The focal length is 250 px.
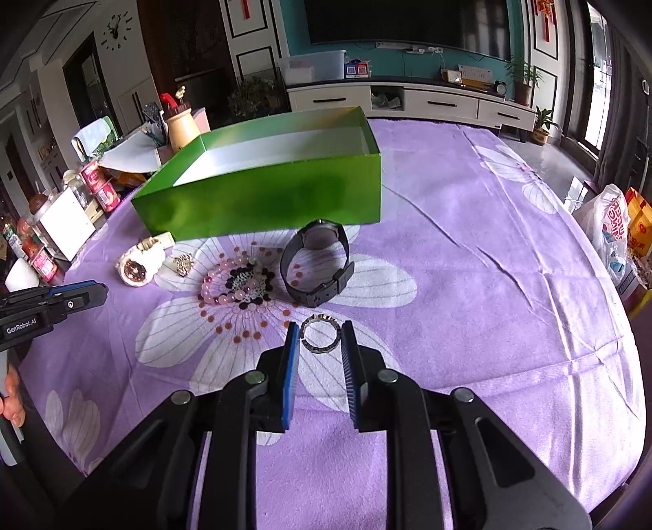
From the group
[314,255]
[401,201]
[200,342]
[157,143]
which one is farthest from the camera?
[157,143]

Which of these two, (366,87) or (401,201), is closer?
(401,201)

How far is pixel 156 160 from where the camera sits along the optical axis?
411mm

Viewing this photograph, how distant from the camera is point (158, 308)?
0.202 m

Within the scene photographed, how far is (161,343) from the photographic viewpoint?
6.95 inches

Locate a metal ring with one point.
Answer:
(320, 333)

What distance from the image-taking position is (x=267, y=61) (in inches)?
60.16

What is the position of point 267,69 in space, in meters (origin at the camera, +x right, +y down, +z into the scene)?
(-0.460, -1.629, 1.585)

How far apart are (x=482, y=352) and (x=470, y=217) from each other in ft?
0.502

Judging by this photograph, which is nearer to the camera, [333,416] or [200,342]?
[333,416]

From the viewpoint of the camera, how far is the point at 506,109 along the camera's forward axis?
1.265 m

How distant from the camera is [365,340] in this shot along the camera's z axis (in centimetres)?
16.2

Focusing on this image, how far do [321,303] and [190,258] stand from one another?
0.147 meters

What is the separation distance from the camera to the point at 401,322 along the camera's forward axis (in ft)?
0.548

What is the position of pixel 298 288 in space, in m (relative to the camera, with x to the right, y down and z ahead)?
(-0.019, 0.018, 0.200)

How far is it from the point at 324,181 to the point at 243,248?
103 millimetres

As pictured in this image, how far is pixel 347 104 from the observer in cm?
154.3

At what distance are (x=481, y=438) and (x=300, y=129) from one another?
410mm
